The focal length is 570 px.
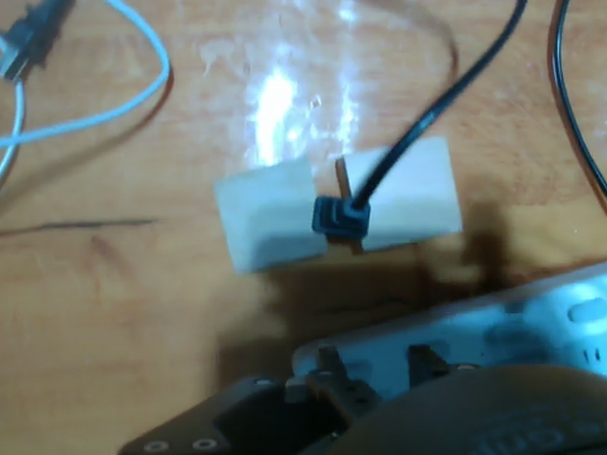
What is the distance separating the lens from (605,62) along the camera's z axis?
33.0 centimetres

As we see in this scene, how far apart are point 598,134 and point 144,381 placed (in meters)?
0.297

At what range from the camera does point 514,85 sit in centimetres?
32.9

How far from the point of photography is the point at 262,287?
0.333 metres

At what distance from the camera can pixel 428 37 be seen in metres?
0.326

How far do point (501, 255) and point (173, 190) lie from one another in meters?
0.193

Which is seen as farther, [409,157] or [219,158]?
[219,158]

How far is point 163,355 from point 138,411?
0.121 ft

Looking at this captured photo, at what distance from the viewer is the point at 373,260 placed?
1.096 feet

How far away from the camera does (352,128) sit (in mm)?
328

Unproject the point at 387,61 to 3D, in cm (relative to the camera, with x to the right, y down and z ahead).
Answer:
(4.7, -9.4, 32.6)

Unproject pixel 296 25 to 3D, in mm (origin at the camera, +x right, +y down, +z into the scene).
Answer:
(-4, -113, 323)

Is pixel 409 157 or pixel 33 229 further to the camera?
pixel 33 229

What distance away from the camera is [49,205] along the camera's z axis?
0.325 m

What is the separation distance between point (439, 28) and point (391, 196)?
0.363 feet

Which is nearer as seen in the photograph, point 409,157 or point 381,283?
point 409,157

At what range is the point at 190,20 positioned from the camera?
0.321 m

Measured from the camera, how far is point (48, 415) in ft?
1.093

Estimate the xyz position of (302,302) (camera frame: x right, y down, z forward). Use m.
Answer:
(0.000, 0.044, 0.334)

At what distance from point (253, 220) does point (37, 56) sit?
157mm

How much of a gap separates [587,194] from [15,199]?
32.8 centimetres
